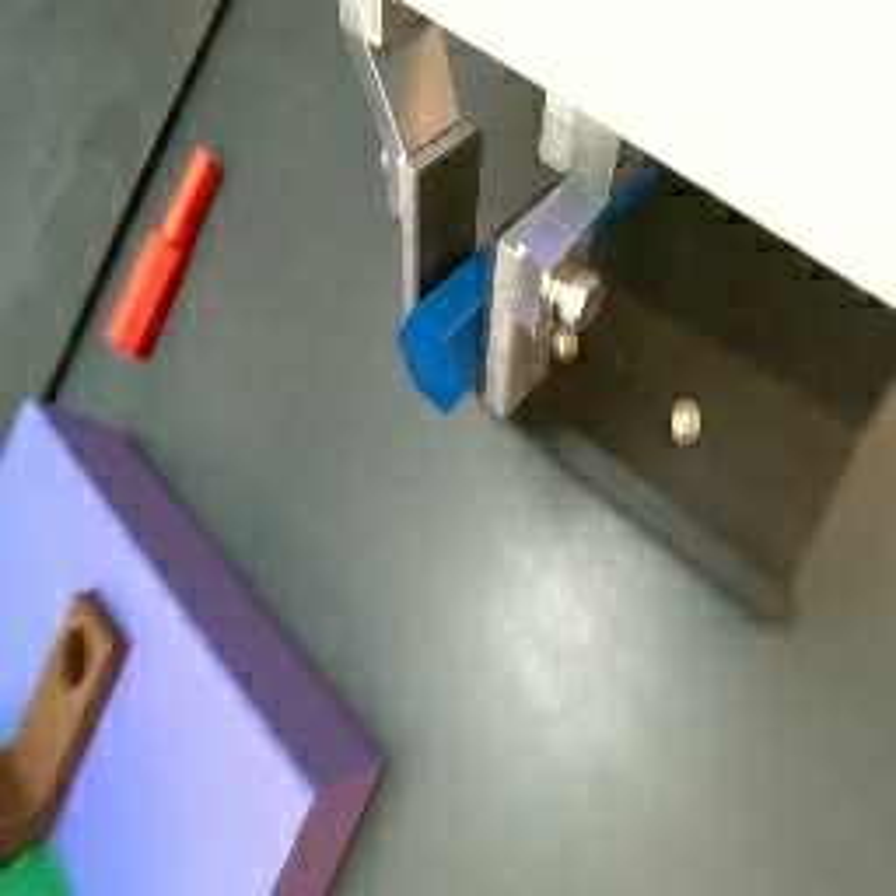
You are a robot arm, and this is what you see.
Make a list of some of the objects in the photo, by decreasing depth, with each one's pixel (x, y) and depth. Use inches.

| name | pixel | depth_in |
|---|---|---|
| red plastic peg | [159, 271] | 12.6 |
| brown wooden piece | [82, 666] | 9.4 |
| purple box | [218, 761] | 7.9 |

